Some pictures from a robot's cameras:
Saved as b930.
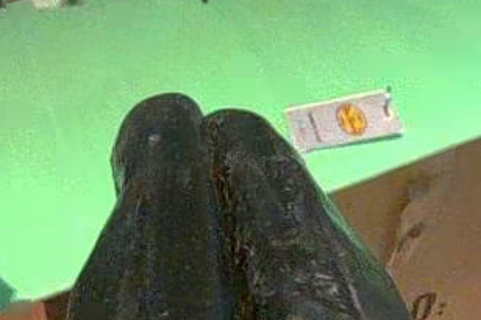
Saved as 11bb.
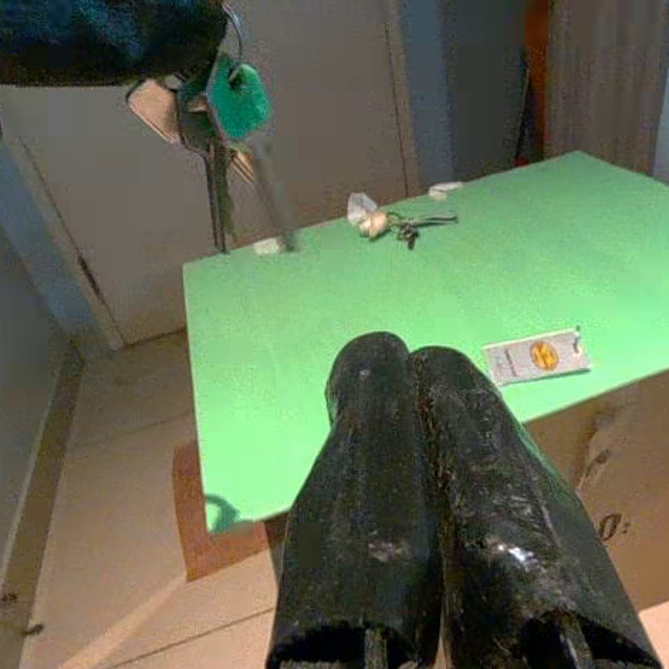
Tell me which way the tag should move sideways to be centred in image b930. Left.
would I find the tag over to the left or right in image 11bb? Right.
